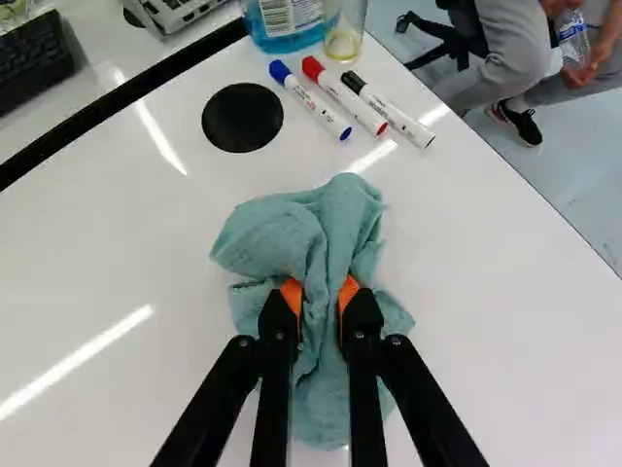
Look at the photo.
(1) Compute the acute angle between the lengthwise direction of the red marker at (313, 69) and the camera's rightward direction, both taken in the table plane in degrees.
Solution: 47
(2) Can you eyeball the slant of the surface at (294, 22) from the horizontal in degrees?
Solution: 89
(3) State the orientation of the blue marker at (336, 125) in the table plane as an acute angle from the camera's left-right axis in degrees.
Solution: 48
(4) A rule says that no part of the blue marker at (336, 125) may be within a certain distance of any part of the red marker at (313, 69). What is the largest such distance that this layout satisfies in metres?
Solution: 0.009
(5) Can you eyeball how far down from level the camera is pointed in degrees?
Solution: 75
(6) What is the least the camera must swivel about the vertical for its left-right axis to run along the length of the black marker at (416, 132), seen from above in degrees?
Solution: 42
